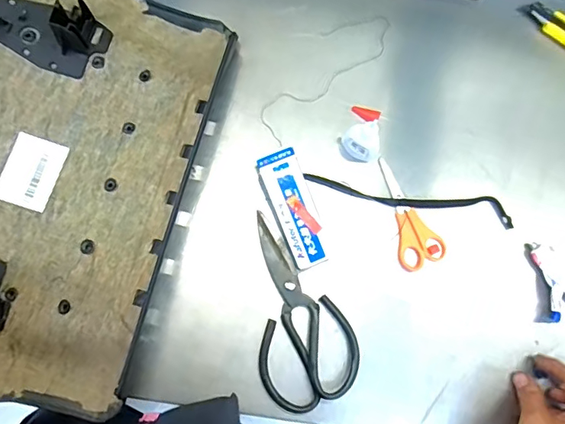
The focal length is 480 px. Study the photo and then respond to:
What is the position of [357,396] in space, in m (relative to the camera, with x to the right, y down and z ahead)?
(0.076, 0.187, 0.487)

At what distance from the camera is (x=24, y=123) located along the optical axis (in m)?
0.468

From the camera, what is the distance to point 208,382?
0.473 meters

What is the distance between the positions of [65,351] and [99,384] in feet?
0.146

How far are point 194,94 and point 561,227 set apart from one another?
41.7 cm

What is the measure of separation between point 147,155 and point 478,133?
0.371m

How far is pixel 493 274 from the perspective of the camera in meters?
0.520

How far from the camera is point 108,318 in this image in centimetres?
43.8

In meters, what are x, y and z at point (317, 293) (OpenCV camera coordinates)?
(0.036, 0.084, 0.500)

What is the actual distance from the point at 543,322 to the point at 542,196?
0.138m

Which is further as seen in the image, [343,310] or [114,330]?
[343,310]

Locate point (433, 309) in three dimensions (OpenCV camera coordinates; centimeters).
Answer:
(15.8, 10.3, 50.5)

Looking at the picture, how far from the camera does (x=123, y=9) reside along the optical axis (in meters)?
0.515

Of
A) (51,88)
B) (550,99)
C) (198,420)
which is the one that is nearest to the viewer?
(198,420)

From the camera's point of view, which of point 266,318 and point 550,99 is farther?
point 550,99

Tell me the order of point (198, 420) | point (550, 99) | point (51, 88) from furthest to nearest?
point (550, 99), point (51, 88), point (198, 420)

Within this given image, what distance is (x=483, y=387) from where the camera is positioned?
498mm

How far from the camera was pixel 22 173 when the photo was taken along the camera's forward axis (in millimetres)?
462

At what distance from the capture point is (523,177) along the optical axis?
1.771 ft

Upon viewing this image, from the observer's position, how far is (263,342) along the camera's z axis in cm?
48.3

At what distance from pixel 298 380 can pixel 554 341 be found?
0.275 metres

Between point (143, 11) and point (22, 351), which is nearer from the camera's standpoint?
point (22, 351)

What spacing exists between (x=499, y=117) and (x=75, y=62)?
1.530 feet
